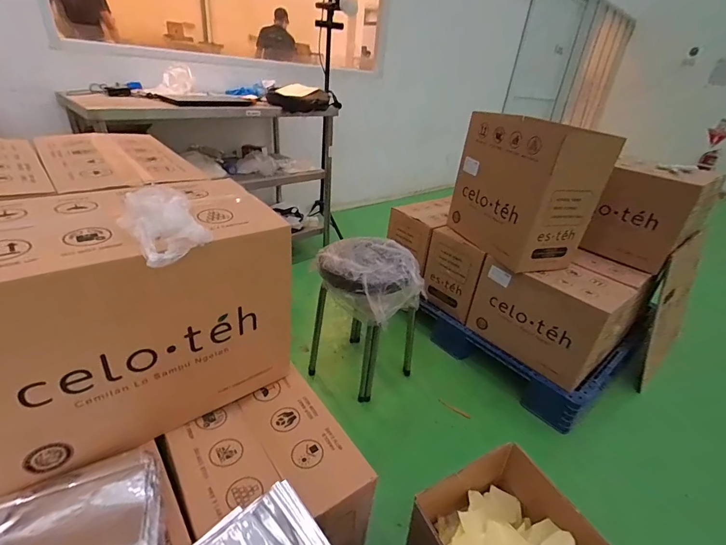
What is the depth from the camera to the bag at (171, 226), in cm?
49.4
